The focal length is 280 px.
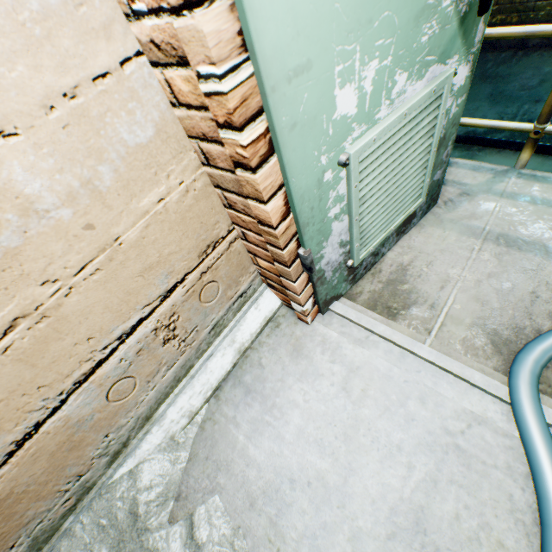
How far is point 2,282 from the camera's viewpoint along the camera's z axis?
672mm

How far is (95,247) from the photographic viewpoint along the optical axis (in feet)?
2.64

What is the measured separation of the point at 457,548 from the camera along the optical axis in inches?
37.1

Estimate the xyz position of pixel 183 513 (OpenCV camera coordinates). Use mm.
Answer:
(-401, 1027, 1192)

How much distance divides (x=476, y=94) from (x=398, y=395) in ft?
14.2

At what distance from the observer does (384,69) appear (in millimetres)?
843

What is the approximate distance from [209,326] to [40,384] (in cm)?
65

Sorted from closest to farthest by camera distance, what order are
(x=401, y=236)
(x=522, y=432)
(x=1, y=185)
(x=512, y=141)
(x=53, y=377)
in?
1. (x=1, y=185)
2. (x=53, y=377)
3. (x=522, y=432)
4. (x=401, y=236)
5. (x=512, y=141)

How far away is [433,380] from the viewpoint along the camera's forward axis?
4.07ft

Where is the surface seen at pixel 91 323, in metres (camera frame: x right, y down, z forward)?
(-0.59, 0.15, 0.89)

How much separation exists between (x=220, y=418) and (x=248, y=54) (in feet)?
4.72

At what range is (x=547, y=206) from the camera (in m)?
1.60

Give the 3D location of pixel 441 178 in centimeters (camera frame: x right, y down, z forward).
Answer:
(96, -57, 161)

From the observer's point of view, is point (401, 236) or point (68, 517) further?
point (401, 236)

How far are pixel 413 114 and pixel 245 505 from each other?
67.1 inches

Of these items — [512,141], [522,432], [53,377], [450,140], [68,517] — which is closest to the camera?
[53,377]

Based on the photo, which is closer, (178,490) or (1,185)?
(1,185)

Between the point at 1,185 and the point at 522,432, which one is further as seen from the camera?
the point at 522,432

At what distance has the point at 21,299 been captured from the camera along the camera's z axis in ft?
2.35

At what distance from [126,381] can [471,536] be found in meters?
1.36

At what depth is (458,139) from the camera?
3.48m

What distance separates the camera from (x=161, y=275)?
102cm

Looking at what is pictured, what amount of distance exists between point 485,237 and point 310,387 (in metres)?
1.30
